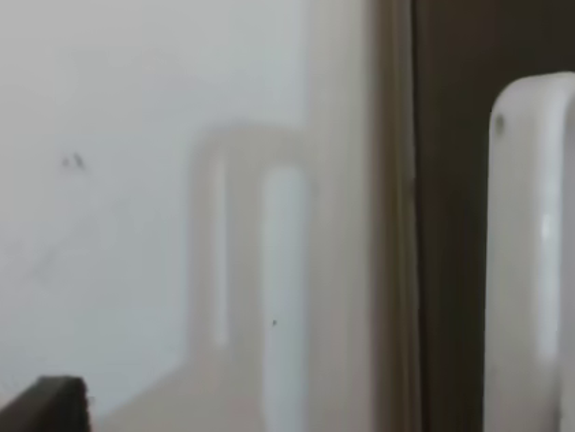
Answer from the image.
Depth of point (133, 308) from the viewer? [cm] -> 14.7 cm
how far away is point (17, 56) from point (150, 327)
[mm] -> 51 mm
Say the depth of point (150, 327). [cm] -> 15.0 cm
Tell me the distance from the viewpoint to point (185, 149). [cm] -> 15.6 cm
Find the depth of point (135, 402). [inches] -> 5.8 in
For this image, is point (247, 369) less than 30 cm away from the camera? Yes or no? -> yes
